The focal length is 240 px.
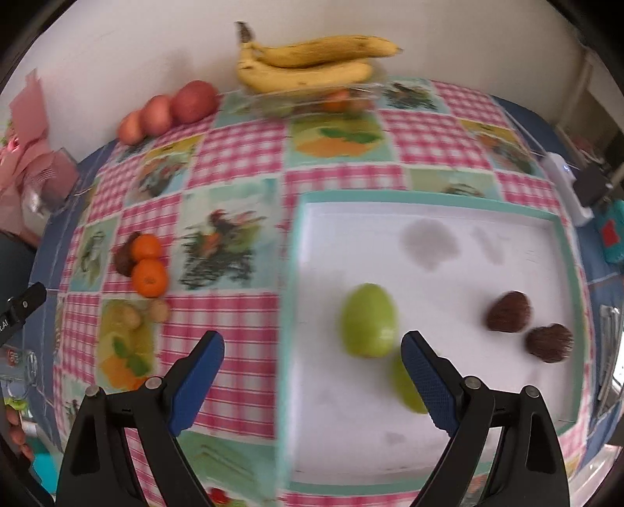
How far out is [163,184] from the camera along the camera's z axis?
255 mm

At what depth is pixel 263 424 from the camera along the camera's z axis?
15.6cm

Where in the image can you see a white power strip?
(566, 183)

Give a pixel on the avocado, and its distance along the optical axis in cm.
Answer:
(123, 257), 19.7 cm

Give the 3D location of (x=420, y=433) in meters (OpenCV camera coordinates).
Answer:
(0.083, 0.126, 0.136)

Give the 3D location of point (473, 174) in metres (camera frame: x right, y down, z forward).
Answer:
(0.176, -0.101, 0.202)

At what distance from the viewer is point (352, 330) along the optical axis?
0.141m

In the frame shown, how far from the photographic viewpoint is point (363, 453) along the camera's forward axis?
0.137 metres

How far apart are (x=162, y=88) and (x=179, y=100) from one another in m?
0.123

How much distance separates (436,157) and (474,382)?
0.233 meters

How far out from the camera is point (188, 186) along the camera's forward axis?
244 mm

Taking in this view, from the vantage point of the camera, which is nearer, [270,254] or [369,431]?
[369,431]

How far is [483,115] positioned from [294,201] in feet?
1.133

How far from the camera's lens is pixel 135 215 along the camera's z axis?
248mm

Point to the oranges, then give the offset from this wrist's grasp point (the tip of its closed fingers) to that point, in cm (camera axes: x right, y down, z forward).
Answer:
(149, 277), offset (-14.6, -2.8, 5.1)

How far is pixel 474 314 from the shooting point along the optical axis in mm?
161

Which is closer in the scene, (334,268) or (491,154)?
(334,268)

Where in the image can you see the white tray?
(429, 197)

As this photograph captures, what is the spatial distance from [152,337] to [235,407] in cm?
10.8

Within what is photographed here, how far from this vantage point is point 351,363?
0.163 metres

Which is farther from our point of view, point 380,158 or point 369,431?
point 380,158
